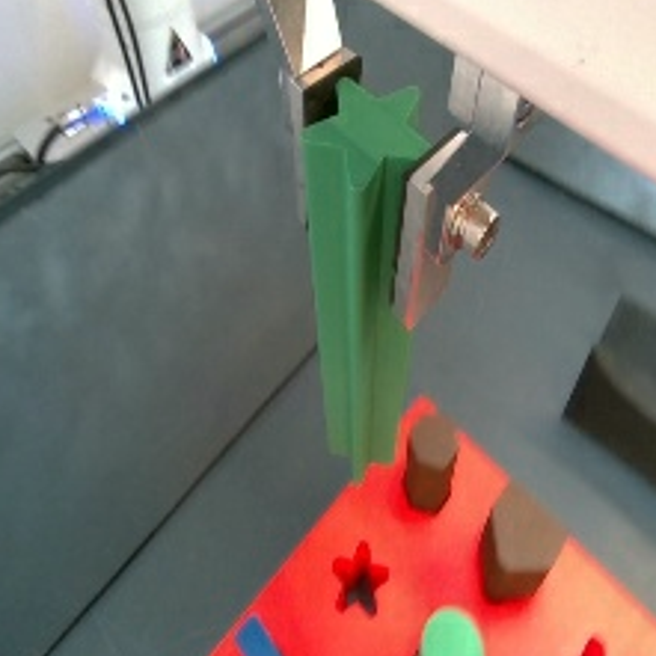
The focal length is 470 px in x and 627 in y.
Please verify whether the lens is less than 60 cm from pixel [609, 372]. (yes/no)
Yes
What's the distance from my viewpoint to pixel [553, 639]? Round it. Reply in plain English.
I'd say 28 cm.
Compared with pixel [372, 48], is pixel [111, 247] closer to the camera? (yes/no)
Yes
